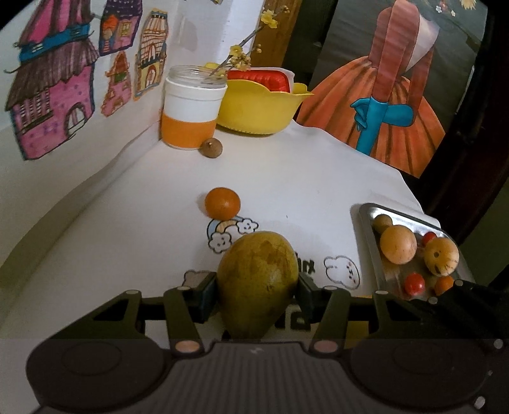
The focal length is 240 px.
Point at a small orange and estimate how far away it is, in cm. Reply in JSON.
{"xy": [221, 202], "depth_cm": 20.9}
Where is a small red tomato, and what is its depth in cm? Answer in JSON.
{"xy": [414, 282], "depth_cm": 20.1}
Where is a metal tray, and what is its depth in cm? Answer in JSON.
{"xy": [389, 275], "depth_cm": 22.4}
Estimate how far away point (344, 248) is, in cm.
24.0
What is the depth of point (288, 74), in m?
0.321
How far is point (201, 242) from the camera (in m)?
0.195
